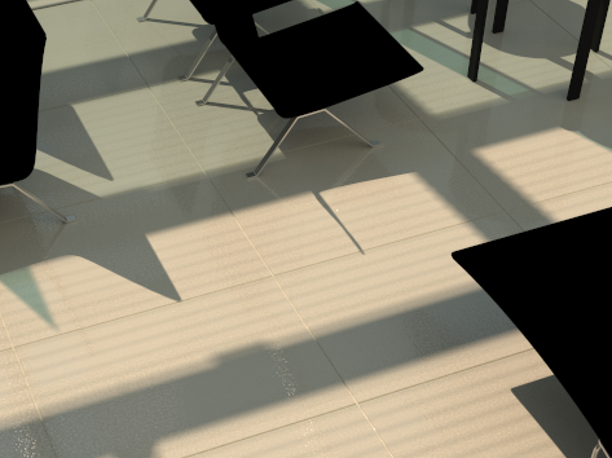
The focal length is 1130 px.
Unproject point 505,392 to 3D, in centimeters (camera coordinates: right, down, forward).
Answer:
(76, 62, 432)

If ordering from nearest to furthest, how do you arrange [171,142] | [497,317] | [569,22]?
[497,317], [171,142], [569,22]

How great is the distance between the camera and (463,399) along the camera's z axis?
429cm

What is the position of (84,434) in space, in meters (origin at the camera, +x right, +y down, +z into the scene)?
(-0.82, 0.75, 4.11)

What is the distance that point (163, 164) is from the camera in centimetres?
549

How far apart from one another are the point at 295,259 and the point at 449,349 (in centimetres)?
83

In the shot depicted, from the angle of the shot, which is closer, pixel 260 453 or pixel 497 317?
pixel 260 453

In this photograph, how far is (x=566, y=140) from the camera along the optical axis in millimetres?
5695

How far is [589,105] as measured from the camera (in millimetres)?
5944

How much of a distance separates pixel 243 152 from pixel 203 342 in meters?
1.34

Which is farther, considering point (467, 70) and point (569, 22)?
point (569, 22)

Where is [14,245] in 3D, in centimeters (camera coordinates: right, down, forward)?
(-128, 7, 499)

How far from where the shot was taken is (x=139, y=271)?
4863mm

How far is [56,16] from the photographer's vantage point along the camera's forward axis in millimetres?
6612

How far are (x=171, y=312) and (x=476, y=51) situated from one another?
2291 millimetres

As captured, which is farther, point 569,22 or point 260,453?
point 569,22

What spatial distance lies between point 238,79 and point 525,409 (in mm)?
2621

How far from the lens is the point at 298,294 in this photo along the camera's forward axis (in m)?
4.76

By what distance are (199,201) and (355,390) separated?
138 cm

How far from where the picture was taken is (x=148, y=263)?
16.1 feet

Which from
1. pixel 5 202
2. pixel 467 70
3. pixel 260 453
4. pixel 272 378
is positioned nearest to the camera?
pixel 260 453

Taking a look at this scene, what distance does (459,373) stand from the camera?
4.40 meters

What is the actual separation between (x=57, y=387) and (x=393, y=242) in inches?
64.3
